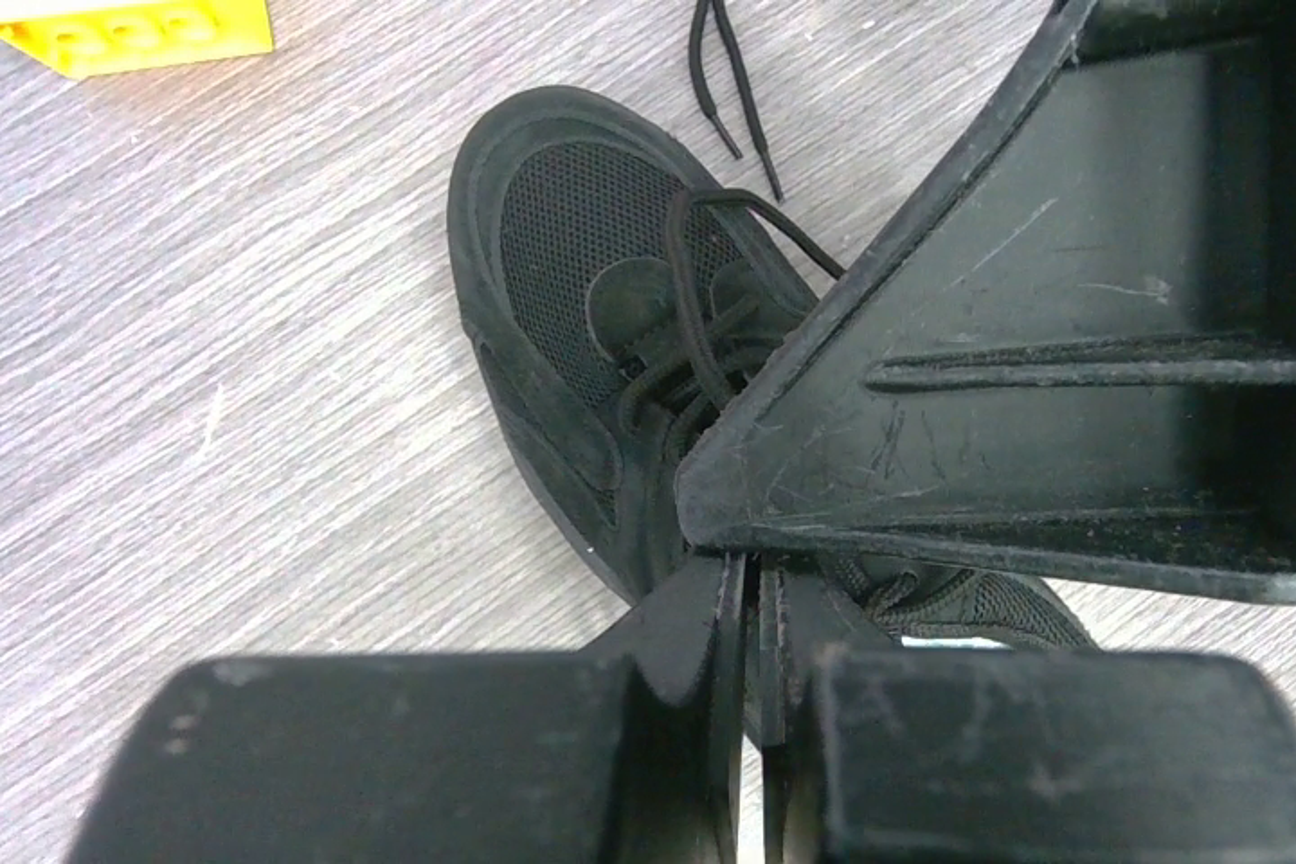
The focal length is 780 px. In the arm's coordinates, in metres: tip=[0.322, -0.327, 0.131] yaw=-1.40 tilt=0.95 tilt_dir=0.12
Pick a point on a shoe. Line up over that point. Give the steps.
Shoe: at (632, 296)
Spot straight below the gripper: (726, 515)
Offset right in the image ~ -0.026 m
Offset up in the image ~ 0.055 m
Image right, in the arm's axes = (cos(yaw), sin(yaw)) = (cos(-1.40), sin(-1.40)) = (0.170, -0.985)
Image up, in the arm's axes = (-sin(yaw), cos(yaw)) = (0.985, 0.170)
Move = offset right * image right + offset up * image up = -0.026 * (0.170, -0.985) + 0.055 * (0.985, 0.170) = (0.050, 0.035) m
Goal = tip + move = (0.322, -0.327) + (0.050, 0.035) = (0.372, -0.292) m
Length of the move = sqrt(0.050**2 + 0.035**2) = 0.061 m
Already lined up (within 0.02 m)? 0.061 >= 0.02, so no
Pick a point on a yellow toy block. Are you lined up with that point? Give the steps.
Yellow toy block: at (119, 36)
Spot straight below the gripper: (726, 515)
Offset right in the image ~ -0.185 m
Offset up in the image ~ 0.145 m
Image right, in the arm's axes = (cos(yaw), sin(yaw)) = (cos(-1.40), sin(-1.40)) = (0.170, -0.985)
Image up, in the arm's axes = (-sin(yaw), cos(yaw)) = (0.985, 0.170)
Move = offset right * image right + offset up * image up = -0.185 * (0.170, -0.985) + 0.145 * (0.985, 0.170) = (0.111, 0.207) m
Goal = tip + move = (0.322, -0.327) + (0.111, 0.207) = (0.433, -0.120) m
Length of the move = sqrt(0.111**2 + 0.207**2) = 0.235 m
Lined up (within 0.02 m)? 0.235 >= 0.02, so no
